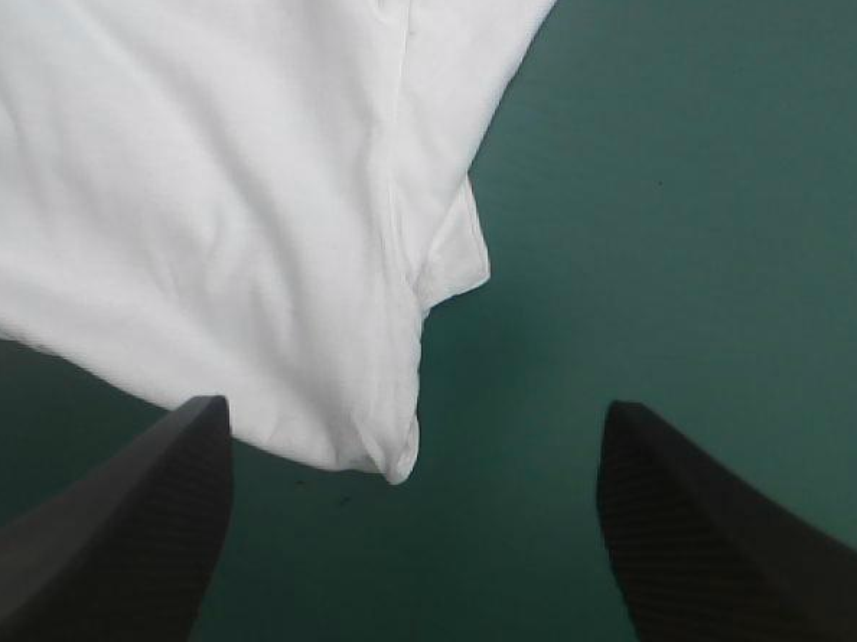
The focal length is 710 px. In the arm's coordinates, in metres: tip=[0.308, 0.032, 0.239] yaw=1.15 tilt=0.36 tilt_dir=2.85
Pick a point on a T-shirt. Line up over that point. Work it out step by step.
T-shirt: at (208, 166)
Where the gripper would land: (428, 342)
Gap right in the picture ≈ -0.086 m
Gap up in the picture ≈ 0.067 m
Picture right, in the arm's axes = (cos(yaw), sin(yaw)) = (cos(1.15), sin(1.15)) = (0.408, 0.913)
Picture up, in the arm's axes = (-sin(yaw), cos(yaw)) = (-0.913, 0.408)
Move = gap right * picture right + gap up * picture up = -0.086 * (0.408, 0.913) + 0.067 * (-0.913, 0.408) = (-0.096, -0.051) m
New position = tip + move = (0.308, 0.032) + (-0.096, -0.051) = (0.212, -0.019) m
Distance to move = sqrt((-0.096)^2 + (-0.051)^2) = 0.109 m
Already lined up (within 0.02 m)? 0.109 >= 0.02, so no
